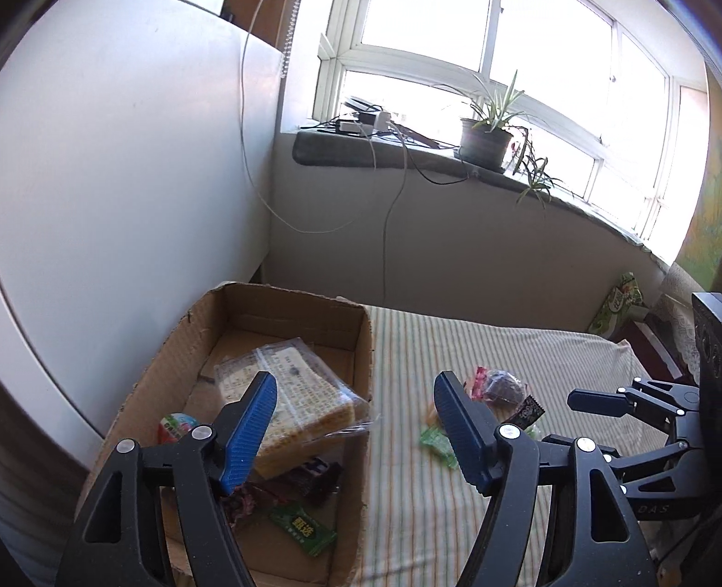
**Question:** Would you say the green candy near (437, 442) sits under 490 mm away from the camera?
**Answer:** yes

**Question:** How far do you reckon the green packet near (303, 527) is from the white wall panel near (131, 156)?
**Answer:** 337 mm

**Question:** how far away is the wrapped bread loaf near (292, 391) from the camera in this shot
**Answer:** 177 mm

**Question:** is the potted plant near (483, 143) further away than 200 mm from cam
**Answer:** yes

